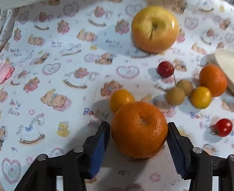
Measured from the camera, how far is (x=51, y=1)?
0.200 m

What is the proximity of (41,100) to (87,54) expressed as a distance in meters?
0.118

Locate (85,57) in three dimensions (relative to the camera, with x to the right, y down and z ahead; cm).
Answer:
(-5.8, -6.8, 22.4)

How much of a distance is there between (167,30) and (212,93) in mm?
125

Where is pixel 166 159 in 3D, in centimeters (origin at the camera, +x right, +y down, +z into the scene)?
(4.8, 6.5, 11.4)

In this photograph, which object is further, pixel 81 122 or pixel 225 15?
pixel 225 15

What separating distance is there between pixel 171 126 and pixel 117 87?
0.095 m

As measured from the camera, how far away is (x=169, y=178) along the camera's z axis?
10.0 cm

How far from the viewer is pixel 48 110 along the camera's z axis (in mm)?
151

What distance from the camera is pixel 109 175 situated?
10.6 cm

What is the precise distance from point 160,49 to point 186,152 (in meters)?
0.186

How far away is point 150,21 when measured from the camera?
0.613 feet

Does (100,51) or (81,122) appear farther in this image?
(100,51)

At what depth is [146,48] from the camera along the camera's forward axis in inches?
8.31

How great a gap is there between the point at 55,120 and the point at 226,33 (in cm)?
40.6

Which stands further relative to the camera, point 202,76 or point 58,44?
point 58,44

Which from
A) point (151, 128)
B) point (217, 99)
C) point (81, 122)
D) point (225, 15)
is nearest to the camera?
point (151, 128)

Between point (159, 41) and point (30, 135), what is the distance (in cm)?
23.0

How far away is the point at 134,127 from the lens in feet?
0.305

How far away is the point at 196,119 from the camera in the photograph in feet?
0.464

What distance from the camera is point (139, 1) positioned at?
0.681 ft

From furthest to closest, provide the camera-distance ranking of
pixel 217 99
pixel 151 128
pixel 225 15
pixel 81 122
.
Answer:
pixel 225 15 > pixel 217 99 > pixel 81 122 > pixel 151 128

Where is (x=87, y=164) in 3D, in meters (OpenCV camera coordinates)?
(-0.019, 0.040, 0.069)
